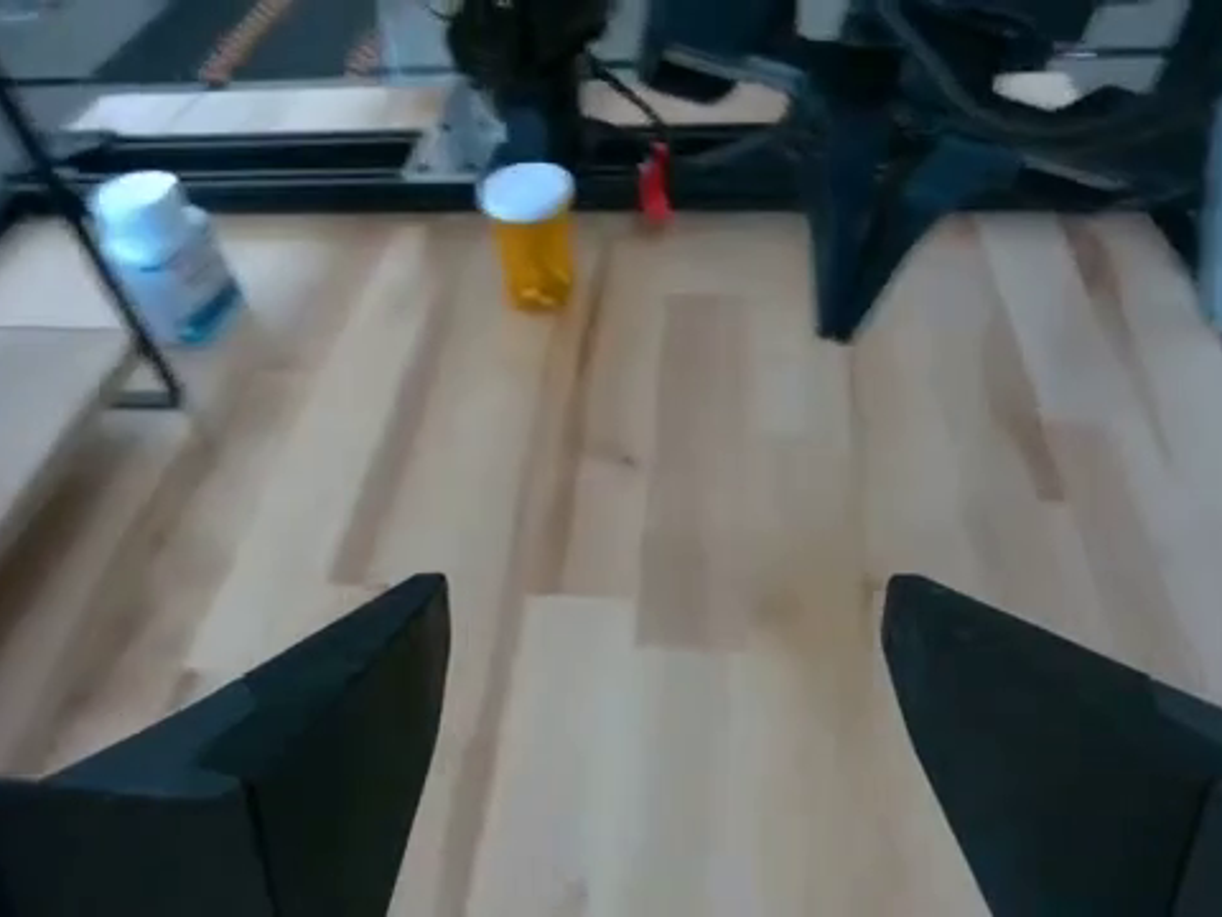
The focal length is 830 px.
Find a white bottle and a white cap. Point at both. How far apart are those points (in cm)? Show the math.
White bottle: pixel (156, 238), depth ≈ 40.9 cm
White cap: pixel (523, 192), depth ≈ 42.2 cm
Gap across the image ≈ 18.4 cm
Depth gap = 42.2 - 40.9 = 1.3 cm
Straight-line distance = √(gap across the image² + depth gap²) = √(18.4² + 1.3²) = 18.4 cm
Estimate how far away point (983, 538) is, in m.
0.336
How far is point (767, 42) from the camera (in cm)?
26.3
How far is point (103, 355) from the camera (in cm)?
38.1
